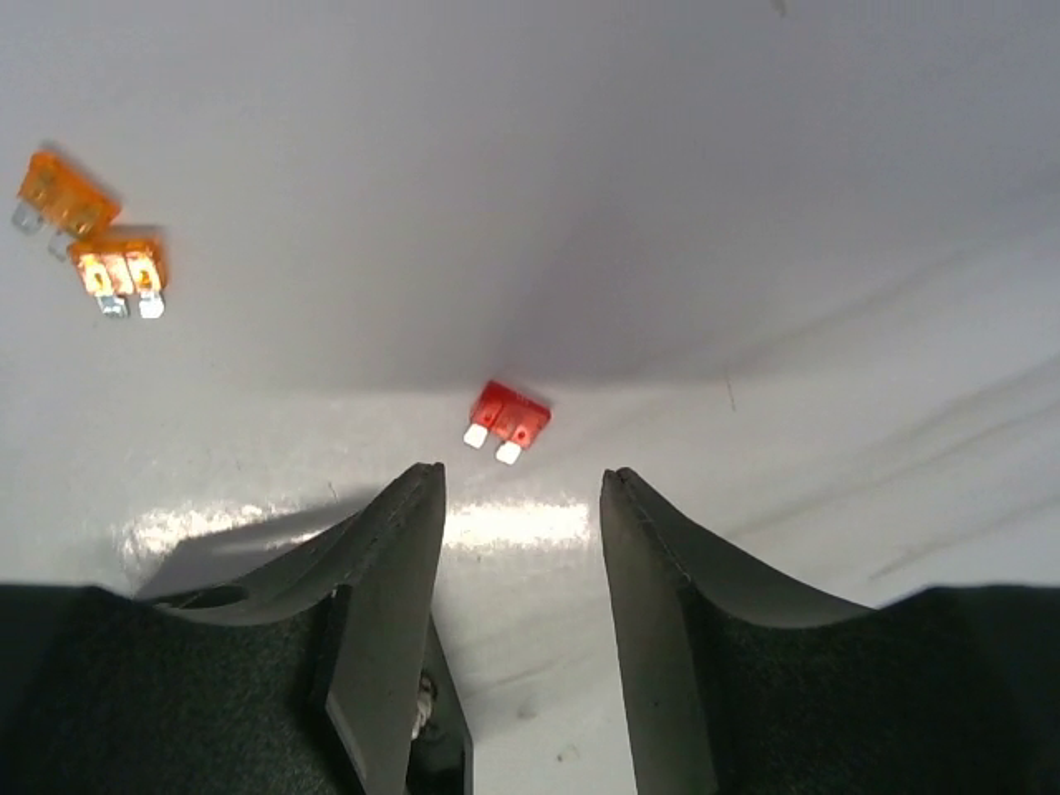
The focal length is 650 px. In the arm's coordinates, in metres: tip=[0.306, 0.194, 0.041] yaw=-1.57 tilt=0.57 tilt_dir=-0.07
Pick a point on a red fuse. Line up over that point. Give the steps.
Red fuse: pixel (502, 413)
Where the gripper would land: (509, 436)
Gap right in the picture ≈ -0.002 m
Gap up in the picture ≈ 0.006 m
Picture right, in the arm's axes = (cos(yaw), sin(yaw)) = (cos(-1.57), sin(-1.57)) = (0.001, -1.000)
Picture up, in the arm's axes = (-sin(yaw), cos(yaw)) = (1.000, 0.001)
Move = gap right × picture right + gap up × picture up = -0.002 × (0.001, -1.000) + 0.006 × (1.000, 0.001) = (0.006, 0.002) m
Goal = tip + move = (0.306, 0.194) + (0.006, 0.002) = (0.312, 0.196) m
Distance to move = √(0.006² + 0.002²) = 0.006 m
Lined up to begin with (within 0.02 m)? 0.006 < 0.02, so yes
